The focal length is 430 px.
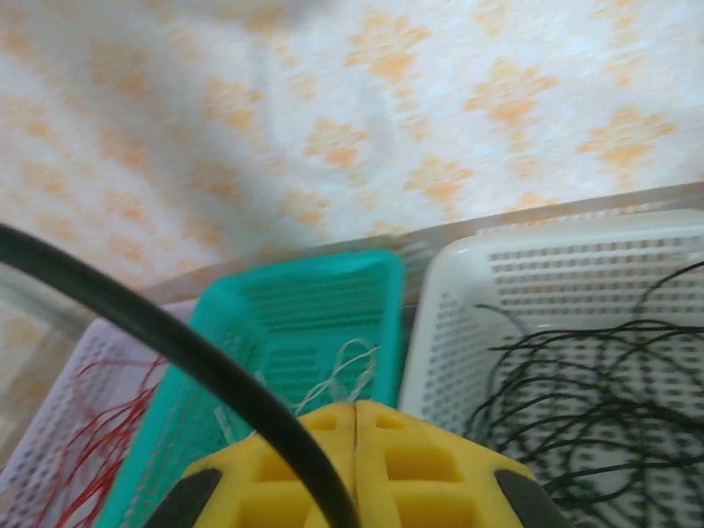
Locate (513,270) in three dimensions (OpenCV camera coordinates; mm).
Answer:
(142, 9, 388)

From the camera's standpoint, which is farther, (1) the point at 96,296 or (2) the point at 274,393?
(2) the point at 274,393

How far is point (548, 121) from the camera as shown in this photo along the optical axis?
31.6 cm

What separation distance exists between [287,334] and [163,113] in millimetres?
294

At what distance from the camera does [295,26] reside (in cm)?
29.6

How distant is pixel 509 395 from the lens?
1.246 ft

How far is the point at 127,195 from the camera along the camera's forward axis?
0.48m

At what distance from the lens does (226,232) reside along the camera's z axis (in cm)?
49.9

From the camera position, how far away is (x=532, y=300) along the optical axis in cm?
40.2

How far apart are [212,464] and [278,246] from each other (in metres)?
0.45

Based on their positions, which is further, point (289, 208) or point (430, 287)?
point (289, 208)

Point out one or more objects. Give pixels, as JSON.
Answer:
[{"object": "black cable", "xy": [188, 344]}]

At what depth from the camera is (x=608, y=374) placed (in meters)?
0.36

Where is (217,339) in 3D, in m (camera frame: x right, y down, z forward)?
(-0.164, 0.093, 0.507)

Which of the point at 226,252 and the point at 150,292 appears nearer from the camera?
the point at 226,252

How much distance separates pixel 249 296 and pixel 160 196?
0.15 meters

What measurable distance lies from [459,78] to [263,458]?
298 mm

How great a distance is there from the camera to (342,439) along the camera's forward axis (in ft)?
0.24
